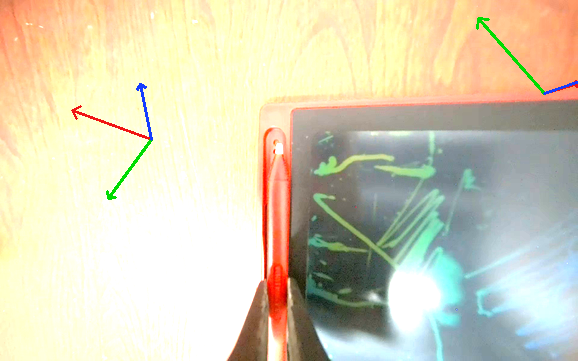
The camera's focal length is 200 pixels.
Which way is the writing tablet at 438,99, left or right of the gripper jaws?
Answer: right
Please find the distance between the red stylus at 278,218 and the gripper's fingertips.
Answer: 3.5 cm
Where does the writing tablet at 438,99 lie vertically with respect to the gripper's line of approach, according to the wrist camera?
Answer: up 7.9 cm
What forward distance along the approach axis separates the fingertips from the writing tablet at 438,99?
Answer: 1.6 cm
